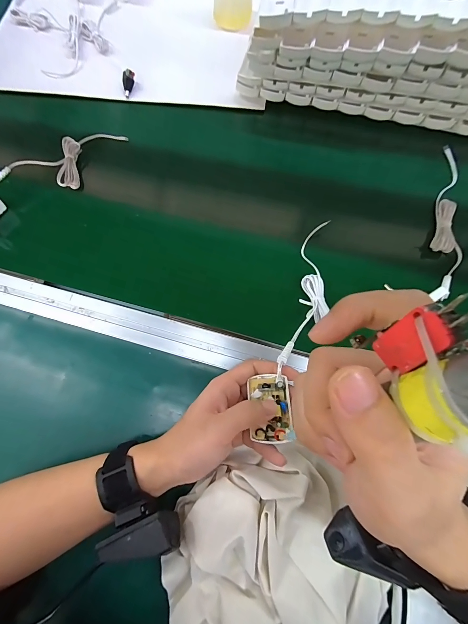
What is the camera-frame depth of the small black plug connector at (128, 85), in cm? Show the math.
Edges: (128, 68), (127, 98)
True size across the line of sight ≈ 4.8 cm
Apparent size = sqrt((128 - 127)^2 + (98 - 68)^2) = 30 px
Focal length ≈ 280 px
Distance from the camera = focal length * true size / apparent size = 280 * 4.8 / 30 = 44.8 cm
